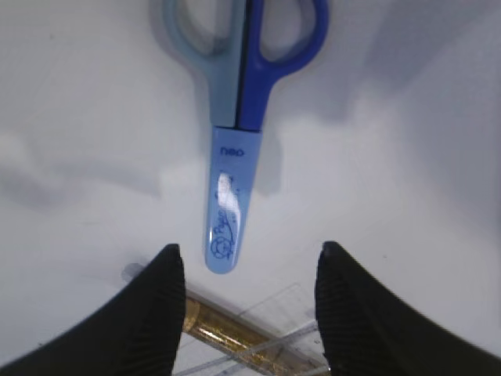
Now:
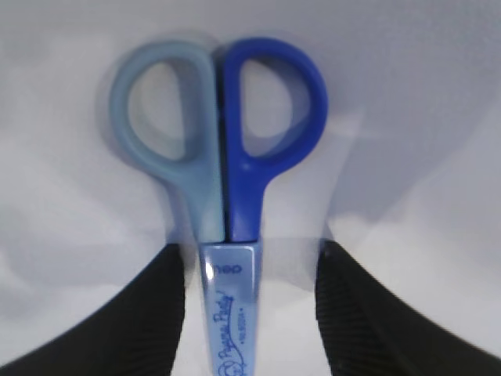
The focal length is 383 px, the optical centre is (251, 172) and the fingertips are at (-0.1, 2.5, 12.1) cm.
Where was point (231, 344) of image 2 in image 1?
[225, 221]
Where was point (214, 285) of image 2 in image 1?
[220, 164]
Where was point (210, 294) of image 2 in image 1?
[215, 172]
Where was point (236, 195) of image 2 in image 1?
[247, 89]
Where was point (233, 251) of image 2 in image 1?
[239, 137]
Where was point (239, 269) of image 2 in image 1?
[242, 154]
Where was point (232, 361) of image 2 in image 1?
[224, 238]
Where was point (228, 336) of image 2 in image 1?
[223, 213]
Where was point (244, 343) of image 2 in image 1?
[236, 222]
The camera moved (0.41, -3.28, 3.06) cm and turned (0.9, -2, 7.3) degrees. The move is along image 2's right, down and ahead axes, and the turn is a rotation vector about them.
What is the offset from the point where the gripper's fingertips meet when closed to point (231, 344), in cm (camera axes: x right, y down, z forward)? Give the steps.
In image 1: (225, 221)
Lens distortion: small
With the camera's turn undone = (225, 221) rotated by (-0.9, 2, -7.3) degrees = (245, 229)
Shift in y = 229 − 344 = -115 px
Pixels from centre = 229 − 172 = 57 px
Depth = (focal length × move down − pixels from centre × move ahead) ÷ shift = (383 × (-3.28) − 57 × 3.06) ÷ (-115) = (-1256.24 − 174.42) ÷ (-115) = -1430.66 ÷ (-115) = 12.4 cm
Right of the camera = (x − centre x) × depth ÷ focal length = (231 − 251) × 12.4 ÷ 383 = -0.6 cm
Down from the camera = (y − centre y) × depth ÷ focal length = (344 − 172) × 12.4 ÷ 383 = 5.6 cm
From the fingertips = (right, down, depth) − fingertips = (-0.6, 5.6, 12.4) − (-0.1, 2.5, 12.1) = (-0.5, 3.1, 0.3) cm
Between the fingers? no
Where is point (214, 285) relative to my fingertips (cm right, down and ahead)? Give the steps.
In image 1: (220, 164)
Lens distortion: small
With the camera's turn undone = (220, 164) rotated by (-0.9, 2, -7.3) degrees = (233, 173)
Shift in y = 173 − 285 = -112 px
Pixels from centre = 173 − 172 = 1 px
Depth = (focal length × move down − pixels from centre × move ahead) ÷ shift = (383 × (-3.28) − 1 × 3.06) ÷ (-112) = (-1256.24 − 3.06) ÷ (-112) = -1259.3 ÷ (-112) = 11.2 cm
Right of the camera = (x − centre x) × depth ÷ focal length = (214 − 251) × 11.2 ÷ 383 = -1.1 cm
Down from the camera = (y − centre y) × depth ÷ focal length = (285 − 172) × 11.2 ÷ 383 = 3.3 cm
From the fingertips = (right, down, depth) − fingertips = (-1.1, 3.3, 11.2) − (-0.1, 2.5, 12.1) = (-1.0, 0.8, -0.9) cm
Between the fingers? yes
